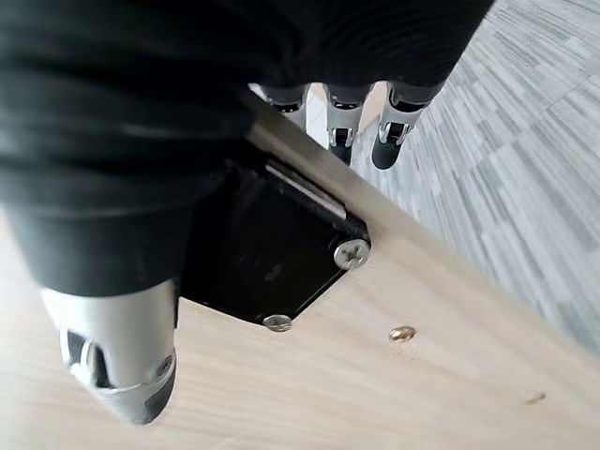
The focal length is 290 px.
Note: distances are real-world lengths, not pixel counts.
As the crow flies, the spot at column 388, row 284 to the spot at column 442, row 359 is 69 millimetres.
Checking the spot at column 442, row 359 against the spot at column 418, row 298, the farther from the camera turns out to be the spot at column 442, row 359.
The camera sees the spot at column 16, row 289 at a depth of 107 millimetres.
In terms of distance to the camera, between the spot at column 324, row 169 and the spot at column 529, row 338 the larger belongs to the spot at column 529, row 338.
